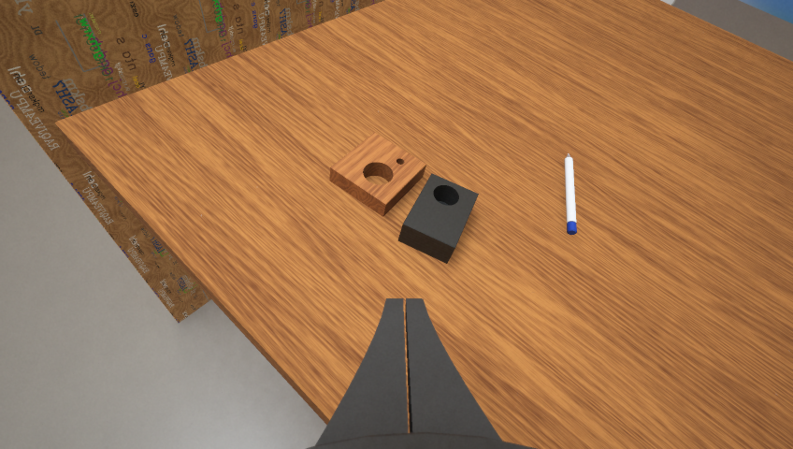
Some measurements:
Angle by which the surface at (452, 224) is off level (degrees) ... 0
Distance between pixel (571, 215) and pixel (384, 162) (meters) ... 0.17
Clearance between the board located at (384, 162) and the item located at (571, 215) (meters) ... 0.13
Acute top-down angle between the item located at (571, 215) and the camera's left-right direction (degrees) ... 76
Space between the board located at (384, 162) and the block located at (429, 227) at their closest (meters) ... 0.01
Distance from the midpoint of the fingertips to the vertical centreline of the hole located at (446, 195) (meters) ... 0.15
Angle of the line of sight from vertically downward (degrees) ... 37
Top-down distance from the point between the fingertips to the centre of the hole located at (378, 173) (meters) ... 0.16
